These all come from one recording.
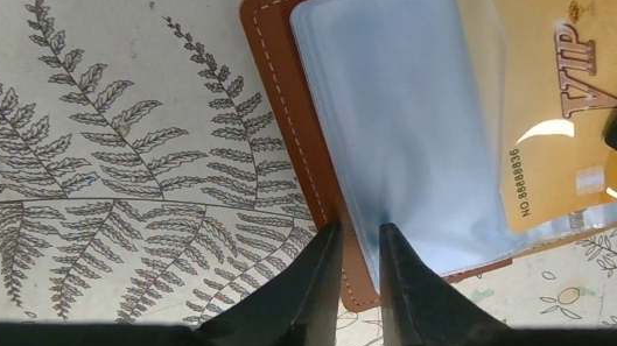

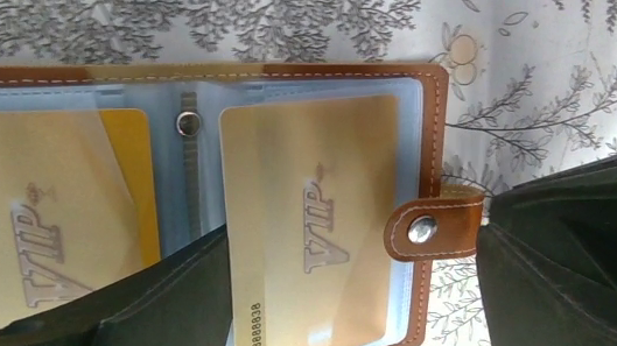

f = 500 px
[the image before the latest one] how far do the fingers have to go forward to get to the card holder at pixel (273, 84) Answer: Approximately 0.6 inches
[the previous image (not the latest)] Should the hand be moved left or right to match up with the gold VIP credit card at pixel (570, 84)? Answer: Right
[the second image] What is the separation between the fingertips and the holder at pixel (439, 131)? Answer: Approximately 1.8 inches
